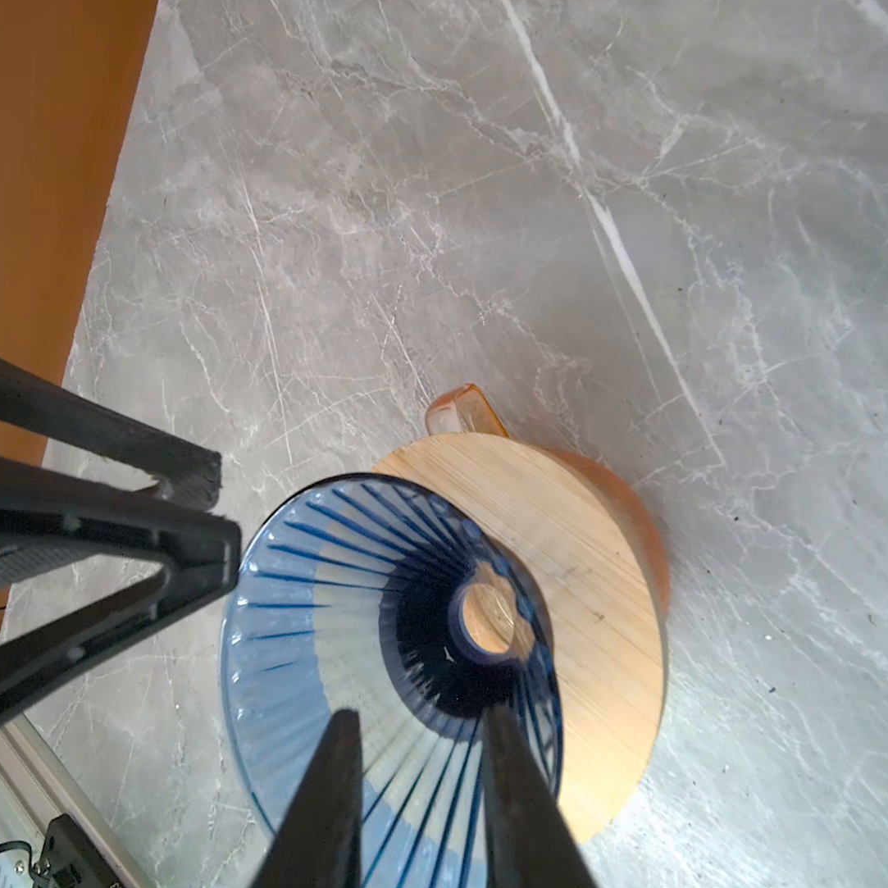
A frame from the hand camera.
The side offset from the fingertips to the pale fan-shaped sheet @ (387, 694) works out to 1 centimetre left.
In the pointing direction, the distance still to close between the jaws and the pale fan-shaped sheet @ (387, 694) is 5 centimetres.
